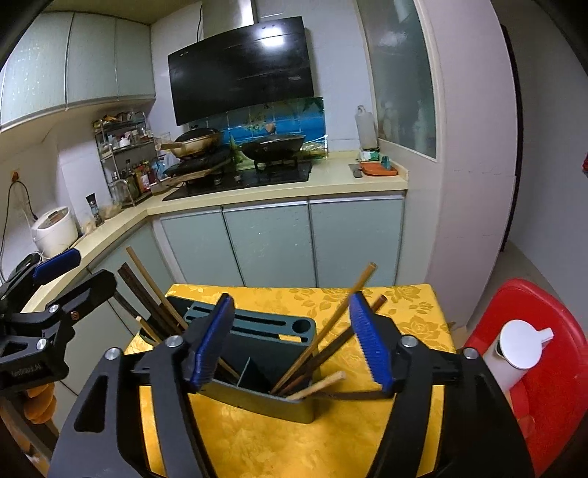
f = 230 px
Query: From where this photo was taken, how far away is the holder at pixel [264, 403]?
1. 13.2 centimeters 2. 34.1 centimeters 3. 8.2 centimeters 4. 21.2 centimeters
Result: 4
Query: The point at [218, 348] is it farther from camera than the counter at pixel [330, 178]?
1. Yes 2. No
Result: 2
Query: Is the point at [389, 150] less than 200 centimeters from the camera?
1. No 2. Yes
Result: 2
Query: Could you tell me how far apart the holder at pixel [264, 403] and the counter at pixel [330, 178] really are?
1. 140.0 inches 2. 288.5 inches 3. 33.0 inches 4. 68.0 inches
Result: 3
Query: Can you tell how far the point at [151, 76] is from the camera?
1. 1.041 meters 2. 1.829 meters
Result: 1
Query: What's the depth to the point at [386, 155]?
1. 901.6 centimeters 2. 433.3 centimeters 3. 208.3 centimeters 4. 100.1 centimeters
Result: 4
